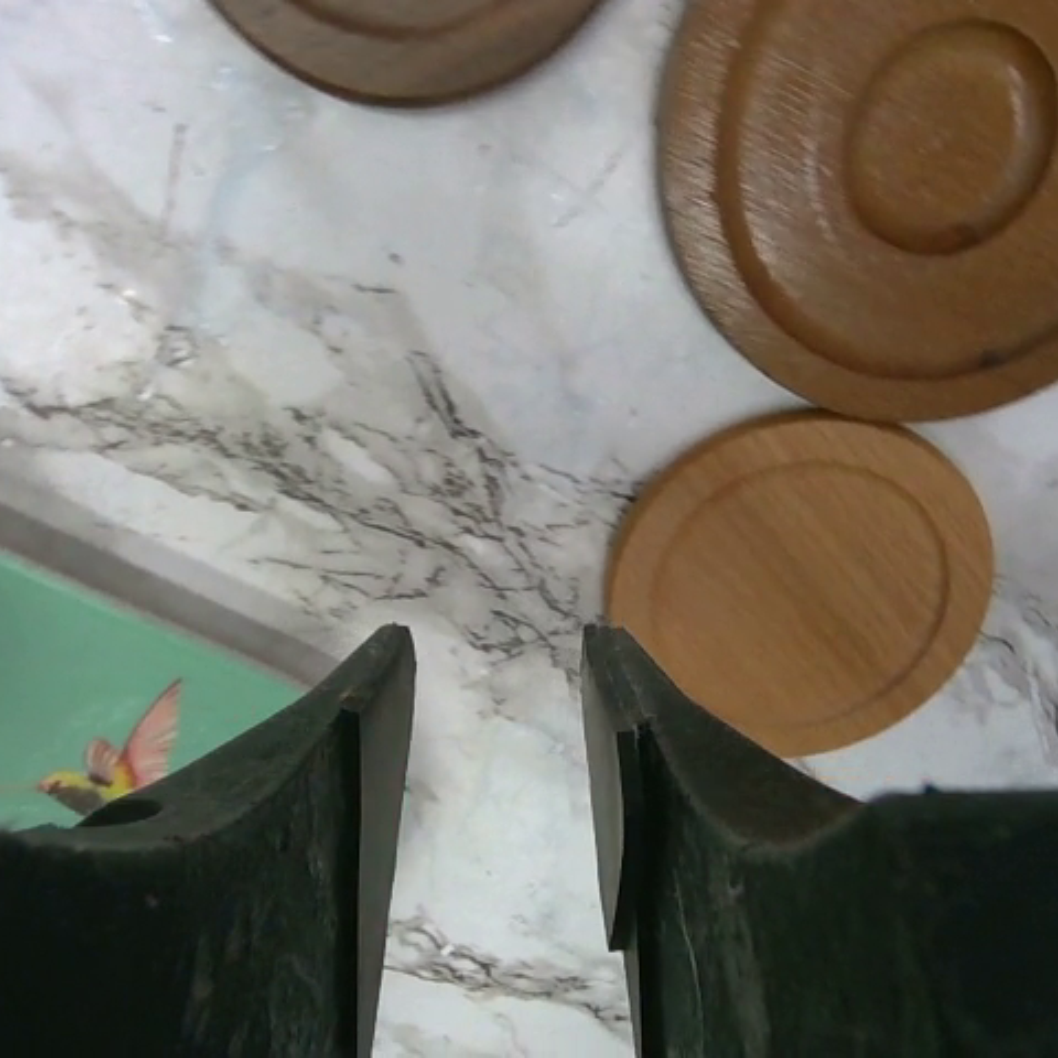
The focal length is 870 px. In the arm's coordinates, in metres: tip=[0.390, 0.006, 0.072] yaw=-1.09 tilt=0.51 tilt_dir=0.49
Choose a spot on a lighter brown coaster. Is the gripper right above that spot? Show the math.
Lighter brown coaster: at (801, 571)
Going straight down, the gripper lands at: (506, 523)
Error right in the image ≈ 0.068 m
Error up in the image ≈ -0.010 m
Image right, in the arm's axes = (cos(yaw), sin(yaw)) = (cos(-1.09), sin(-1.09)) = (0.462, -0.887)
Image up, in the arm's axes = (-sin(yaw), cos(yaw)) = (0.887, 0.462)
Move = error right · image right + error up · image up = 0.068 · (0.462, -0.887) + (-0.010) · (0.887, 0.462) = (0.023, -0.065) m
Target = tip + move = (0.390, 0.006) + (0.023, -0.065) = (0.413, -0.059) m
Distance to move = √(0.023² + (-0.065)²) = 0.069 m
Lined up (within 0.02 m)? 0.069 ≥ 0.02, so no
